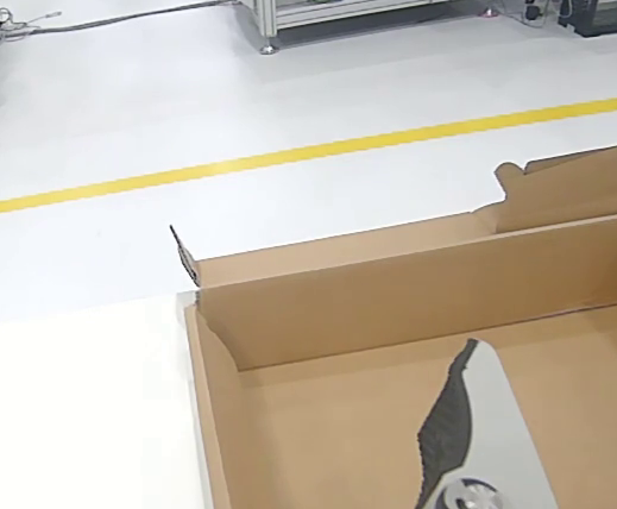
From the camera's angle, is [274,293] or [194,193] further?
[194,193]

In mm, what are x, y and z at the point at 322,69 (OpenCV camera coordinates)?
(57, -865, 2856)

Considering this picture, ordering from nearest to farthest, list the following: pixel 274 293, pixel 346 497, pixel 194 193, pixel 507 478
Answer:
pixel 507 478 < pixel 346 497 < pixel 274 293 < pixel 194 193

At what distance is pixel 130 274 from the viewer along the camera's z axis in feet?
5.47

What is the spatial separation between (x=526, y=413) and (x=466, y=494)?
311 millimetres

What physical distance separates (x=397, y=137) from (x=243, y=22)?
5.671 feet

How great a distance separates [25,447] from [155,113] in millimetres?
2427

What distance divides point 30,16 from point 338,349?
4527mm

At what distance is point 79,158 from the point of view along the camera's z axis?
7.495 ft

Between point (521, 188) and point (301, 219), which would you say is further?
point (301, 219)

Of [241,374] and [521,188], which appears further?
[521,188]

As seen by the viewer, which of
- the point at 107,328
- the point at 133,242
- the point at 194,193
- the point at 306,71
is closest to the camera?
the point at 107,328

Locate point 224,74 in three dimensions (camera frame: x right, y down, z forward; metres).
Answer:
(-0.418, -0.901, 2.918)

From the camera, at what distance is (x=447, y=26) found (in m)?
3.21

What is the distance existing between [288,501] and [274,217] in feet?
5.26

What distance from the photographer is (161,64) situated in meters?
3.10

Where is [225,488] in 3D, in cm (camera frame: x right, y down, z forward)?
(-3.6, 10.6, 24.9)

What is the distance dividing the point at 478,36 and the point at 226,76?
1.23 meters

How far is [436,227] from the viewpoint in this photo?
25.55 inches

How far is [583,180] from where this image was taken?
501 millimetres

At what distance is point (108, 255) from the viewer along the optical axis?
1.75 m

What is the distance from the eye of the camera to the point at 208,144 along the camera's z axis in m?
2.32

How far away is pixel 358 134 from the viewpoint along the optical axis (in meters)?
2.32
